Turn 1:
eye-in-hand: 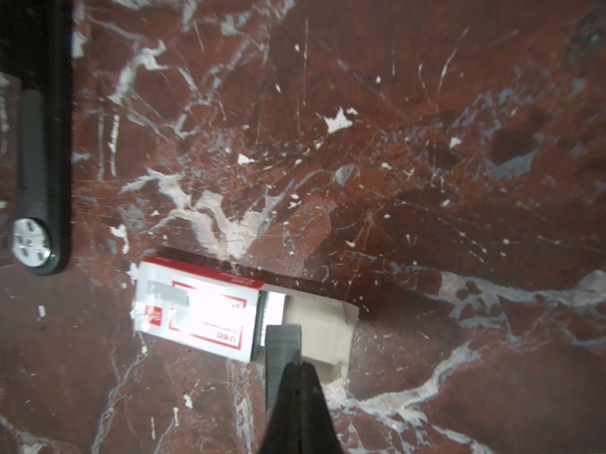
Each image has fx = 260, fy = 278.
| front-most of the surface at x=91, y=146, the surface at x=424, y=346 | surface at x=424, y=346 |
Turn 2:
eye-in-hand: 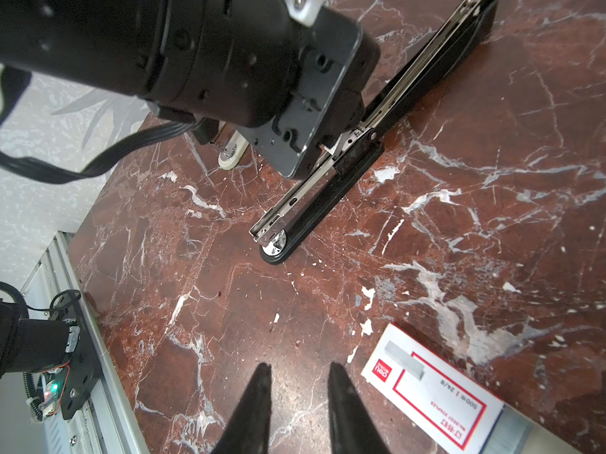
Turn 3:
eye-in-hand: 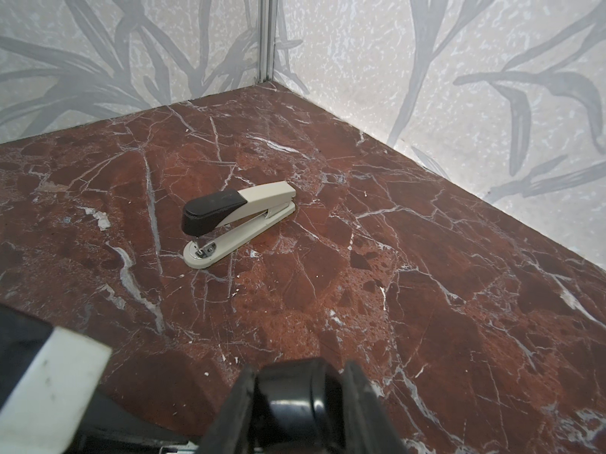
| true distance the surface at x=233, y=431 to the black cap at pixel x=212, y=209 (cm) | 20.5 |
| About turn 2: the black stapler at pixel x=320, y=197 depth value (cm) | 25.0 |
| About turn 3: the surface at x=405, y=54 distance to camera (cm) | 46.3 |
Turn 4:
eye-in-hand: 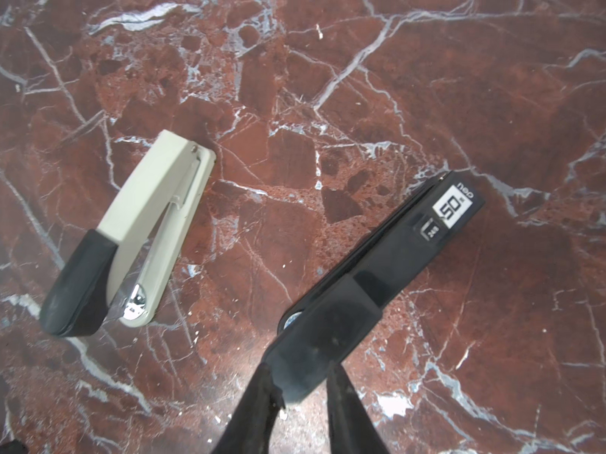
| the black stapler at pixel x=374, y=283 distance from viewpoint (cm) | 13.0 |
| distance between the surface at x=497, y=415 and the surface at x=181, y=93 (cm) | 32.0 |
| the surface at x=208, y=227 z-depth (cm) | 20.9 |
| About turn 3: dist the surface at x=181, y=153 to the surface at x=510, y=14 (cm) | 50.4 |
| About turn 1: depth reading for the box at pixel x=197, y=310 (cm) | 13.5 |
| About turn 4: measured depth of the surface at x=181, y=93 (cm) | 22.3 |
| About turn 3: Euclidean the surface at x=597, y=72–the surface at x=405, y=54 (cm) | 25.1 |
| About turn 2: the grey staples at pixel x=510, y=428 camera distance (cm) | 13.8 |
